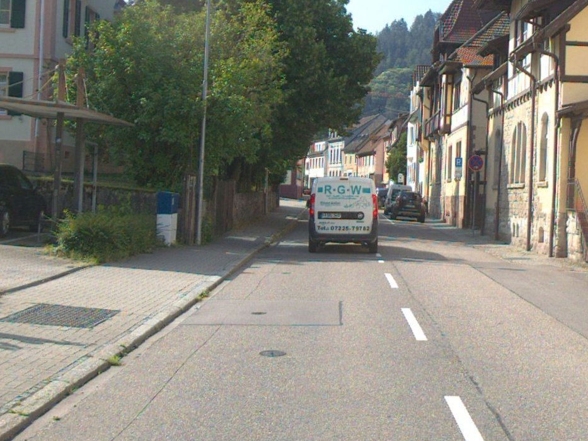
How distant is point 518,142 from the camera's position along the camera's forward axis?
33730 millimetres

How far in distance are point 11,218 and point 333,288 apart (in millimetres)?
8435

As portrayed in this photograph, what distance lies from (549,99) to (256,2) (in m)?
14.5

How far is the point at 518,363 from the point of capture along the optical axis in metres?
9.32

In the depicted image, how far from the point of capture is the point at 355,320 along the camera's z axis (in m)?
12.3

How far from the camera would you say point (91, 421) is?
22.6 feet

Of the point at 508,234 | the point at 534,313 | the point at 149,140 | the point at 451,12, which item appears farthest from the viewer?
the point at 451,12

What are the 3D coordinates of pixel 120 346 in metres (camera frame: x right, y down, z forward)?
(-1.63, 1.12, 9.74)

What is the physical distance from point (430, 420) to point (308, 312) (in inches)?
244

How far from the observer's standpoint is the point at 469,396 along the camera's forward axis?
25.1 feet

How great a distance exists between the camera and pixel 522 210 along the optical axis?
106ft

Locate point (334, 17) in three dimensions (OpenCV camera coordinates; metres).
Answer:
(1.65, -7.88, 41.36)

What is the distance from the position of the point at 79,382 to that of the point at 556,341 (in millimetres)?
5329

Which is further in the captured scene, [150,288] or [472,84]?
[472,84]

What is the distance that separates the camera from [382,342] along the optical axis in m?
10.4

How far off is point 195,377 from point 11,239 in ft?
44.0

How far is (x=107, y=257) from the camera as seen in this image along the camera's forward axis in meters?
18.9

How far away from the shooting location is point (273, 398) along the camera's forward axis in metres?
7.68

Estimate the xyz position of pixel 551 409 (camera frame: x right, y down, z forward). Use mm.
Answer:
(1894, 1321, 7425)

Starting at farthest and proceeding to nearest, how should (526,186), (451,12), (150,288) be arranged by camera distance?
(451,12)
(526,186)
(150,288)

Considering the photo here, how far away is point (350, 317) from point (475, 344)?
7.79ft

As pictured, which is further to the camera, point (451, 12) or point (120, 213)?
point (451, 12)

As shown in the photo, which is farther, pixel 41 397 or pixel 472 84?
pixel 472 84
